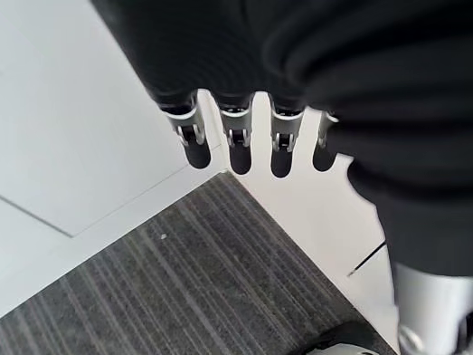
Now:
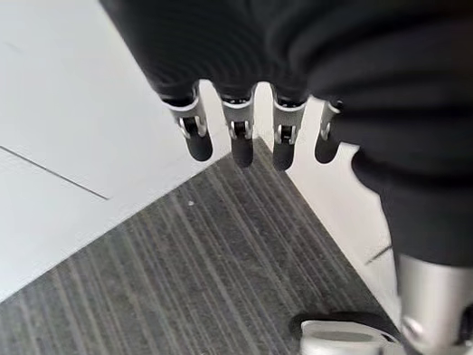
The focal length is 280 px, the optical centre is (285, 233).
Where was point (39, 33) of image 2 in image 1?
[29, 61]
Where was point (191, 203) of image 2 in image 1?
[163, 236]
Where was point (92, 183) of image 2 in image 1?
[57, 219]
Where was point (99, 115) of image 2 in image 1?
[76, 146]
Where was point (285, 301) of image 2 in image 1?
[273, 325]
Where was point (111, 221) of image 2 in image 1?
[71, 262]
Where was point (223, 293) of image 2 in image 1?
[207, 326]
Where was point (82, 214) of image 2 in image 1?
[40, 255]
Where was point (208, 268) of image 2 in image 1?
[187, 302]
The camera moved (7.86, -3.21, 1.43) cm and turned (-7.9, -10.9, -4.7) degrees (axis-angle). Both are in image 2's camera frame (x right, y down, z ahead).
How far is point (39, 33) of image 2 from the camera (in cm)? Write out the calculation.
In image 1: (29, 61)
Lens distortion: small
Without the rotation = (29, 61) rotated by (7.9, 10.9, 4.7) degrees = (109, 14)
Parallax in x = 109 - 39 = 70 px
Pixels from centre = 109 - 285 = -176 px
Depth = (focal length × move right - pixels from centre × move ahead) / parallax = (280 × 7.86 - (-176) × 1.43) / 70 = (2200.8 - (-251.68)) / 70 = 2452.48 / 70 = 35.0 cm
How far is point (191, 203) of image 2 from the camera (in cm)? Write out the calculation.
In image 1: (163, 236)
Lens distortion: small
Without the rotation = (163, 236) rotated by (7.9, 10.9, 4.7) degrees = (223, 191)
Parallax in x = 223 - 191 = 32 px
Pixels from centre = 223 - 285 = -62 px
Depth = (focal length × move right - pixels from centre × move ahead) / parallax = (280 × 7.86 - (-62) × 1.43) / 32 = (2200.8 - (-88.66)) / 32 = 2289.46 / 32 = 71.5 cm
